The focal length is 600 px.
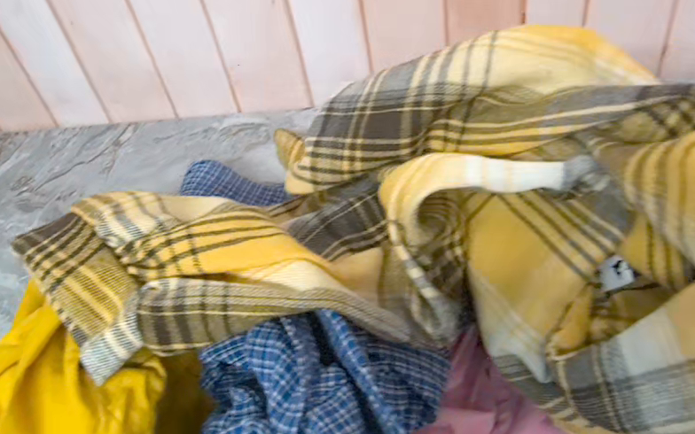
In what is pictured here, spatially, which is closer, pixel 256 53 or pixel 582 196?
pixel 582 196

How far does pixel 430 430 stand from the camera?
32.3 centimetres

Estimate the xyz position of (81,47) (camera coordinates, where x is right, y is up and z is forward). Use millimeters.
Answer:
(-257, 154, 583)

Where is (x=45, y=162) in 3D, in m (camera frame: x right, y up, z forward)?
(-0.297, 0.050, 0.592)

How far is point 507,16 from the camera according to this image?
510 millimetres

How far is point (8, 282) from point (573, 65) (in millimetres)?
468

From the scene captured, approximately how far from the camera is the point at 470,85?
31.3 cm

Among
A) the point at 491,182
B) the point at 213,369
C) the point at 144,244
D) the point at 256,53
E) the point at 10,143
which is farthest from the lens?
the point at 10,143

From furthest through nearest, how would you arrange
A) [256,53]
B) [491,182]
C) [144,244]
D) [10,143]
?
[10,143]
[256,53]
[144,244]
[491,182]

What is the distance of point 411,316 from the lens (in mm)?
303

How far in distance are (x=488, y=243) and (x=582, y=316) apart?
0.204ft

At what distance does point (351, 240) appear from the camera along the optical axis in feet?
1.06

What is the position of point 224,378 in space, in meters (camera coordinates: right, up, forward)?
(-0.066, -0.082, 0.322)

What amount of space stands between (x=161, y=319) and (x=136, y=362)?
1.76 inches

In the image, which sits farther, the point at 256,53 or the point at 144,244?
the point at 256,53

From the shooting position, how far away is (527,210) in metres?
0.33

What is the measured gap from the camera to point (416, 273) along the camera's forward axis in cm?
29.5

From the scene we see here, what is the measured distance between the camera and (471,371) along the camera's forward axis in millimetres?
355

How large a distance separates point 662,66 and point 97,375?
50.3 centimetres

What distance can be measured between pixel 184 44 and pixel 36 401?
0.37 metres

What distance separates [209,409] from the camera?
1.081ft

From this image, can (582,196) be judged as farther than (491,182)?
Yes

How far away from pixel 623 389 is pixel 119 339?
23.7 cm
